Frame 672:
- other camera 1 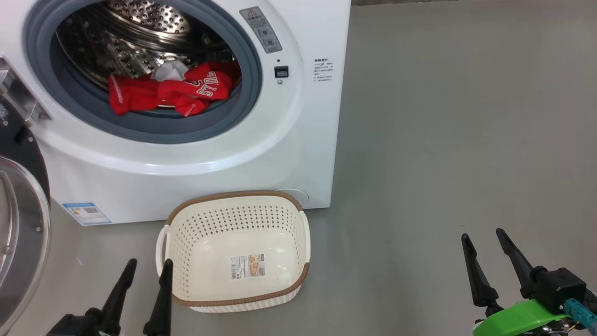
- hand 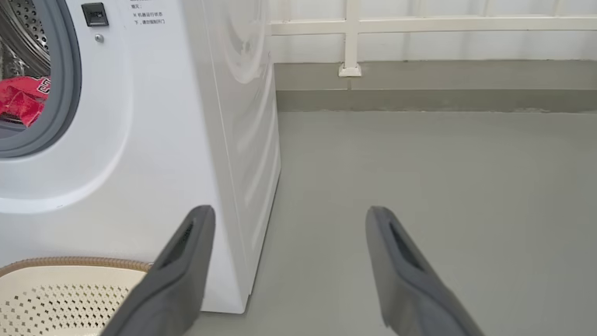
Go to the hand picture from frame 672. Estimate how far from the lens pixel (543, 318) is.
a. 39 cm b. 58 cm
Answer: b
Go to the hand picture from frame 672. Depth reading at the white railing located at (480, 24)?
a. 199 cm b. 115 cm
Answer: b
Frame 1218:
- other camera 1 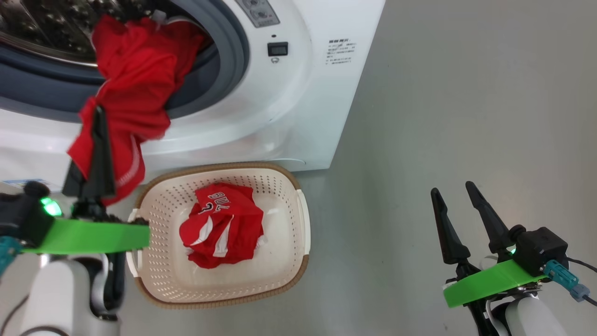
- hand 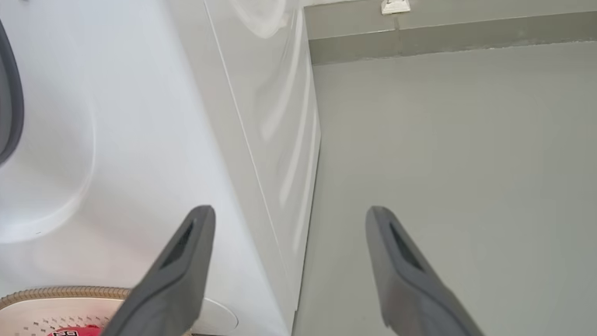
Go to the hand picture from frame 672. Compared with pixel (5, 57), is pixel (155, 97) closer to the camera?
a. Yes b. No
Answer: a
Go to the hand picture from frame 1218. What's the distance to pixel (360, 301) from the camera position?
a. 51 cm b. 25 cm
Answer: a
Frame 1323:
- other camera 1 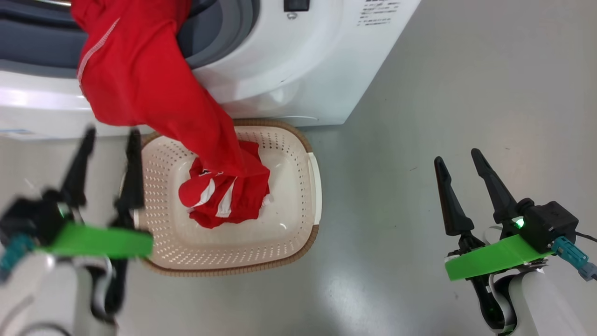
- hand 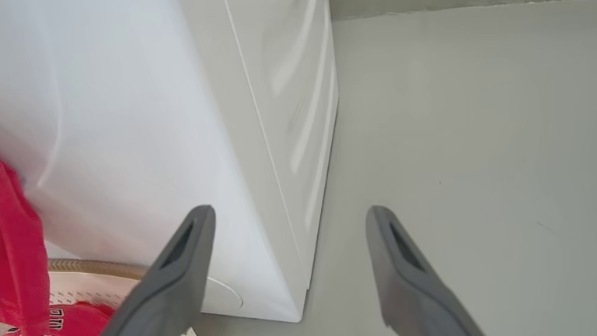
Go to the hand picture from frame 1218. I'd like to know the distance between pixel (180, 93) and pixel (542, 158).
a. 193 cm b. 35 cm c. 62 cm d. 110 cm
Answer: c
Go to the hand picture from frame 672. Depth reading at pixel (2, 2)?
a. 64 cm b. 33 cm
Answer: a
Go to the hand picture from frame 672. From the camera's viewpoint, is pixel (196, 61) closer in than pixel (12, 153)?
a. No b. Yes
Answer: b
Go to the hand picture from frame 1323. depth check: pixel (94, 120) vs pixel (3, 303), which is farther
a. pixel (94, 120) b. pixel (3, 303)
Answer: b
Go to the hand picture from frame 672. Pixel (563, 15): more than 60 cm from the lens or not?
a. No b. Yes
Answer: b
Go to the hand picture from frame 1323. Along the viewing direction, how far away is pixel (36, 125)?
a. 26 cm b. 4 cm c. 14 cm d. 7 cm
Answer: a
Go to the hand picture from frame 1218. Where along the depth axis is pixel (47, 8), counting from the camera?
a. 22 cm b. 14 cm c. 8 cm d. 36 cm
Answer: a
